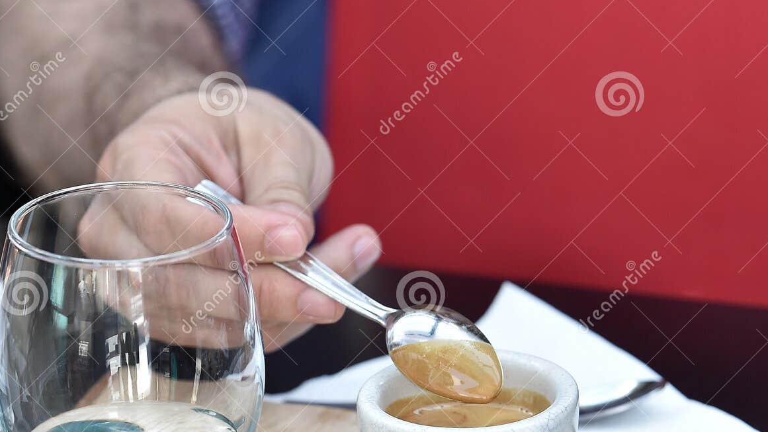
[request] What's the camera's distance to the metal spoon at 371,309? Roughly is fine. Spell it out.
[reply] fifty-seven centimetres
